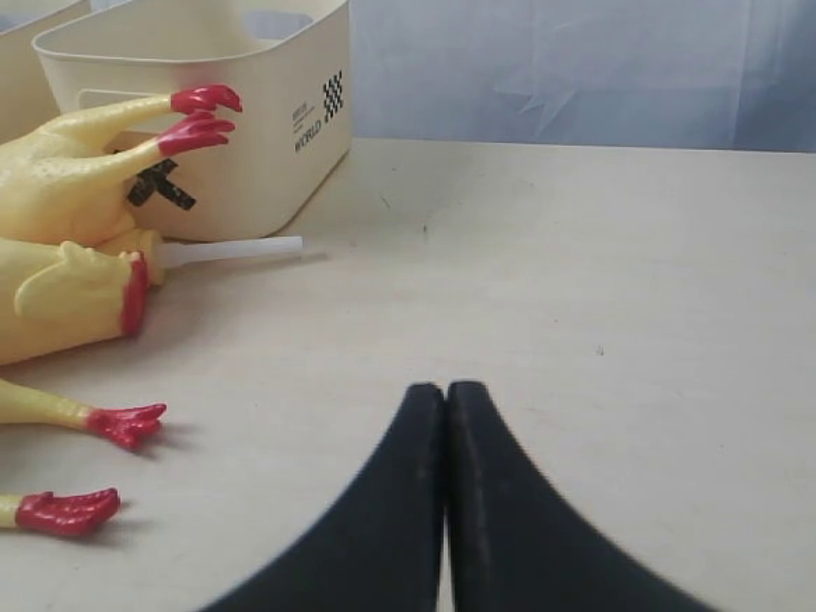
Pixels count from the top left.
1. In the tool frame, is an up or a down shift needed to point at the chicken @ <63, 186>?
down
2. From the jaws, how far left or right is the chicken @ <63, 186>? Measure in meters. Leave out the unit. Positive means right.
-0.222
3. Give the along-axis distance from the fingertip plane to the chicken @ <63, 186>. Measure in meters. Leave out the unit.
0.300
